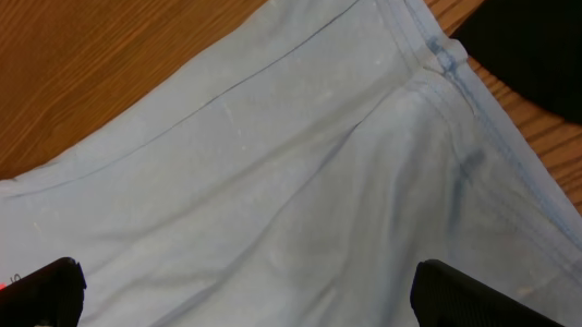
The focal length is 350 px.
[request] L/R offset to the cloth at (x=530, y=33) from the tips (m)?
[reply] Right by 0.162 m
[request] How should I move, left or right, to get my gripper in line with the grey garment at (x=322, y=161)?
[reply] Right
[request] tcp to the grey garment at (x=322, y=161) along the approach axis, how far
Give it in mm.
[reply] 149 mm
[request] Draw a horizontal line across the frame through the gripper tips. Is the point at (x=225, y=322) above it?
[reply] No
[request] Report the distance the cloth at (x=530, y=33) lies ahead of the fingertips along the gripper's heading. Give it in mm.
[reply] 140 mm
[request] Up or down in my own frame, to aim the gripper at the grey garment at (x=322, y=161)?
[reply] Down
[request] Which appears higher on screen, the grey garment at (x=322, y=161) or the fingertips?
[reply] The grey garment at (x=322, y=161)
